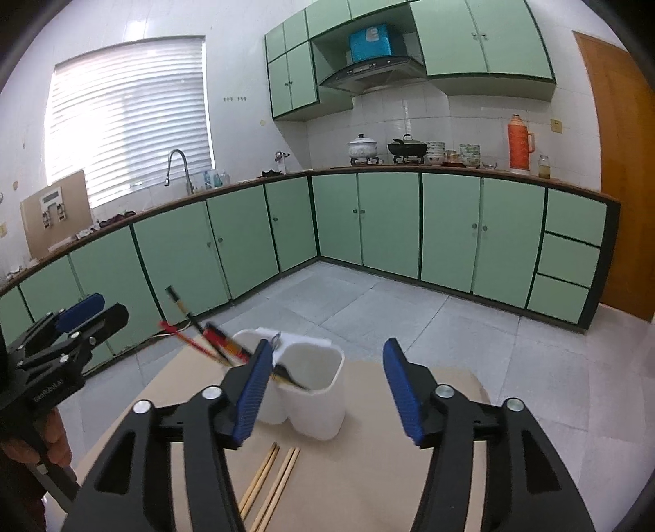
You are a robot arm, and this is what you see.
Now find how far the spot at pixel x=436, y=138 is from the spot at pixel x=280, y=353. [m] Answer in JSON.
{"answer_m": 1.91}
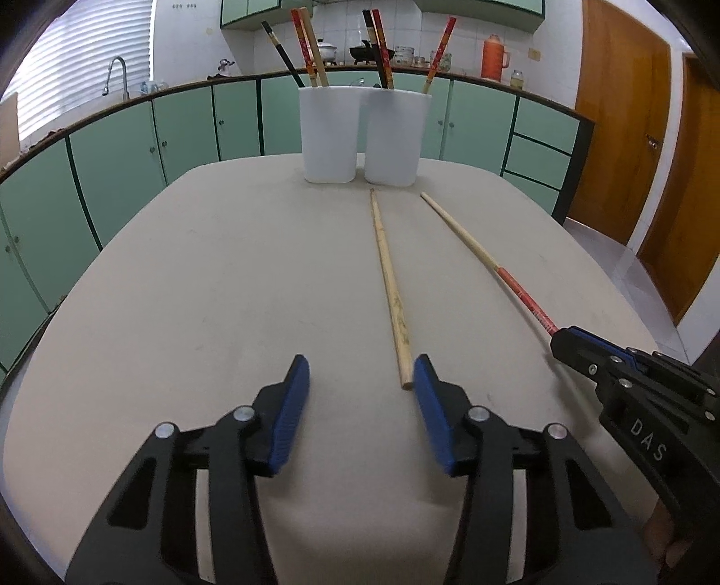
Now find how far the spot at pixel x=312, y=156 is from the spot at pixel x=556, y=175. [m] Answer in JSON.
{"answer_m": 1.51}
